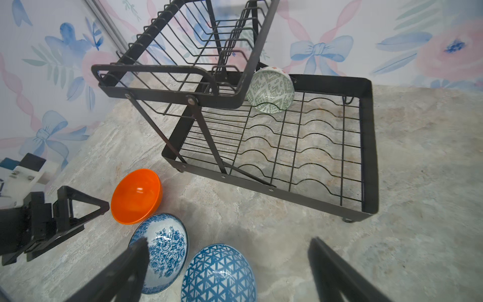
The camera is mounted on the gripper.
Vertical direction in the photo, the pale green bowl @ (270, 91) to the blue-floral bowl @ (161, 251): down.
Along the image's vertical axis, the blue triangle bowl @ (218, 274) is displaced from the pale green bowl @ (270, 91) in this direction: down.
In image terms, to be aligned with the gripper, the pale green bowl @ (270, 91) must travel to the left.
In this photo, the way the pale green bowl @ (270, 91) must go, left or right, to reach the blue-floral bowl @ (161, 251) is left.
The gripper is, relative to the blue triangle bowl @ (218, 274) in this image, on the right.
